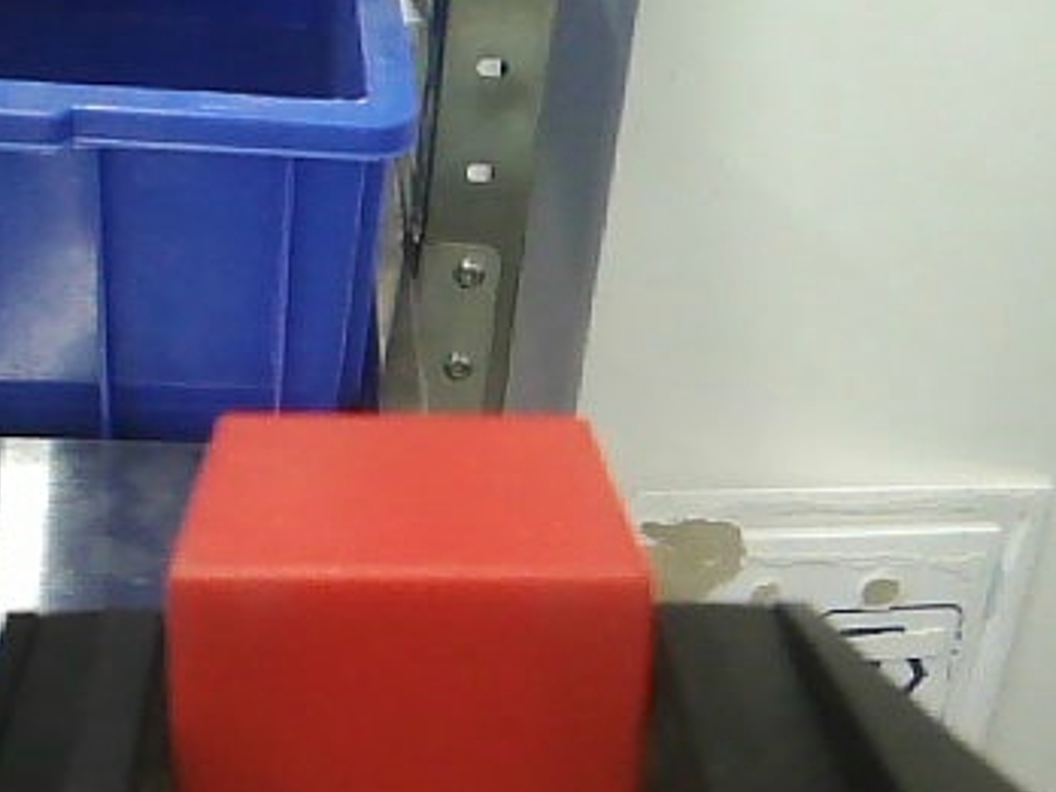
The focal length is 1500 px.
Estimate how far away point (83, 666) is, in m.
0.103
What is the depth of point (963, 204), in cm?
80.1
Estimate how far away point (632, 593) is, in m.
0.101
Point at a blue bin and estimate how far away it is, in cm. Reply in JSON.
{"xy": [77, 201], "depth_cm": 51.5}
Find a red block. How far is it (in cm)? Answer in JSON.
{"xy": [414, 596], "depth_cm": 9.7}
